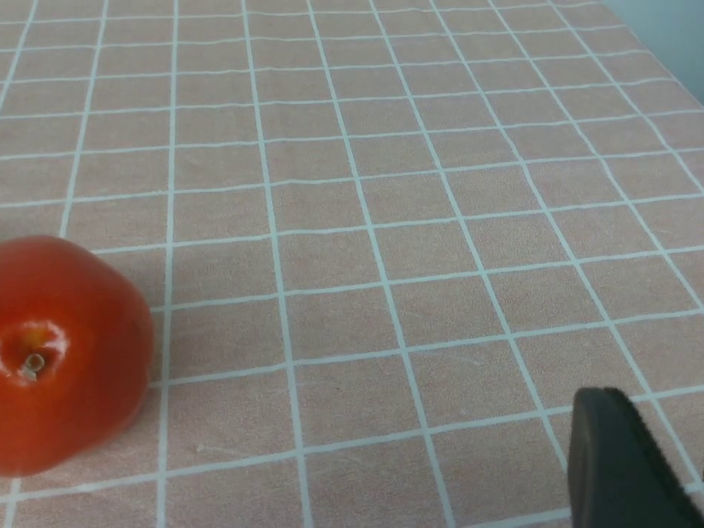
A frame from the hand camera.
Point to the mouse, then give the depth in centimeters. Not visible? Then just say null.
null
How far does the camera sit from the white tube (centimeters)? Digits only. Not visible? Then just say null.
null
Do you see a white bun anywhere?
no
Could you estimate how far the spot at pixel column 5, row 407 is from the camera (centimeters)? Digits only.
18.7
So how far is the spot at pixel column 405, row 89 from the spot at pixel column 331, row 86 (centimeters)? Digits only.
4.4
